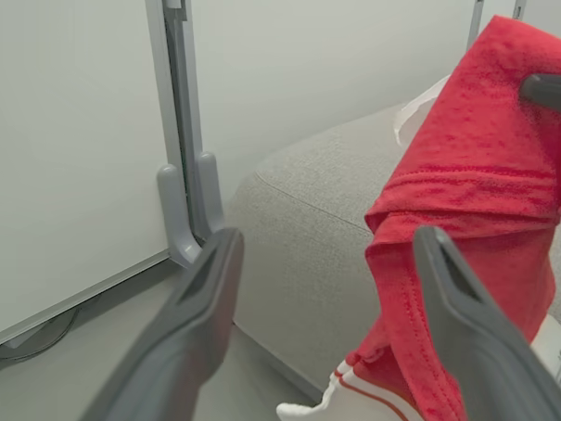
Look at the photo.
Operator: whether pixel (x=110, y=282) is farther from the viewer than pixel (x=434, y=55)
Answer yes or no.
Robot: No.
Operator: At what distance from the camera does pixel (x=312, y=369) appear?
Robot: Roughly 21 inches.
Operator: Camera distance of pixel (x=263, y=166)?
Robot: Roughly 23 inches.
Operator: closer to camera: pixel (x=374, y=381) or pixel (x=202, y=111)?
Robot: Pixel (x=374, y=381).
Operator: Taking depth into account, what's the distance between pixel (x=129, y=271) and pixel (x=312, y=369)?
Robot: Roughly 17 inches.
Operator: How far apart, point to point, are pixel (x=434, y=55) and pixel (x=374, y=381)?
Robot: Roughly 50 inches.
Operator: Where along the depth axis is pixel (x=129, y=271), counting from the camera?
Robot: Roughly 32 inches.
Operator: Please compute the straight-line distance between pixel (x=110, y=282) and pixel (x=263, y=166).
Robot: Roughly 15 inches.
